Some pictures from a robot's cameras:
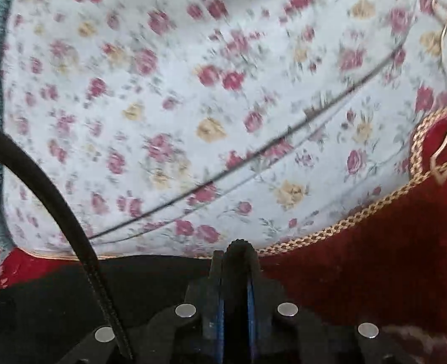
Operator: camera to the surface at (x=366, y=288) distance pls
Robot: 164 millimetres.
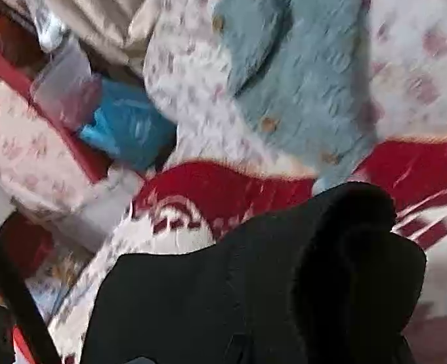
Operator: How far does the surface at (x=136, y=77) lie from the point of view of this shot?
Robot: 1275 millimetres.
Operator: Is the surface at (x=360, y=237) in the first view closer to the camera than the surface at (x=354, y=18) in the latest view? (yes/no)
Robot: Yes.
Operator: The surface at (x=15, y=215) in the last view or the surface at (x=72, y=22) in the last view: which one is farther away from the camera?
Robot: The surface at (x=15, y=215) in the last view.
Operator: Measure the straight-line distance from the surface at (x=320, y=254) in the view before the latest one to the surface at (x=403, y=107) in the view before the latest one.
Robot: 149 millimetres.
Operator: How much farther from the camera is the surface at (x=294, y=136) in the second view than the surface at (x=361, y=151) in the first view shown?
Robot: 335 millimetres.
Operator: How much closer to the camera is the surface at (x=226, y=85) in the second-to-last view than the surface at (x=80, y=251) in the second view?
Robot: 1313 millimetres.
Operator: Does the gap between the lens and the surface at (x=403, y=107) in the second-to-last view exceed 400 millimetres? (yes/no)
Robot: No.
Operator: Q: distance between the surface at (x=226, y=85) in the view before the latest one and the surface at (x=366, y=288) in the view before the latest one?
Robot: 213 millimetres.
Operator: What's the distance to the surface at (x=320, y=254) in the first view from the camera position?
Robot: 218 millimetres.
